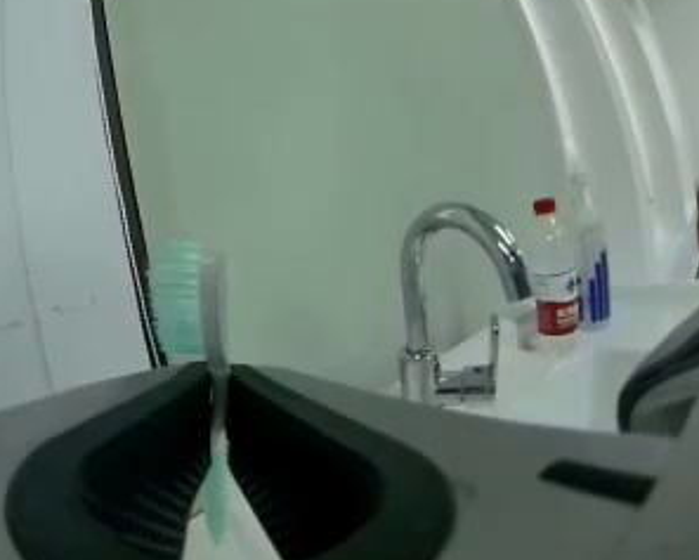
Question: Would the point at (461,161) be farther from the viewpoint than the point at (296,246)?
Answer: yes

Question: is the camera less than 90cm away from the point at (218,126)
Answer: yes

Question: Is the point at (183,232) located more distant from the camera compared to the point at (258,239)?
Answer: no

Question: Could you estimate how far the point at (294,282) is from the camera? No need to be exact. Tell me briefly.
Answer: 59cm, roughly.

